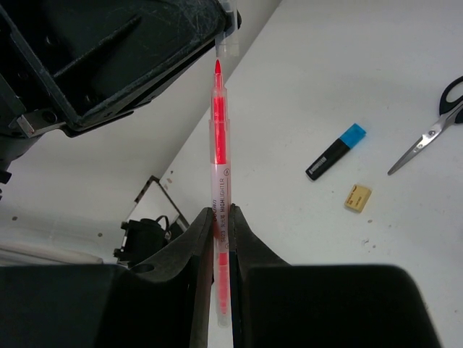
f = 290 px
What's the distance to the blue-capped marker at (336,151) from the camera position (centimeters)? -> 43.0 cm
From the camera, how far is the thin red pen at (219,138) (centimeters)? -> 12.1 cm
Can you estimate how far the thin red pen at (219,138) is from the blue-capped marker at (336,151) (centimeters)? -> 35.0 cm
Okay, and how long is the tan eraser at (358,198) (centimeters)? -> 3.7 cm
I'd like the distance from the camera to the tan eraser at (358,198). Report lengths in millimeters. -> 379 mm
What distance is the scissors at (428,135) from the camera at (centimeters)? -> 36.0 cm
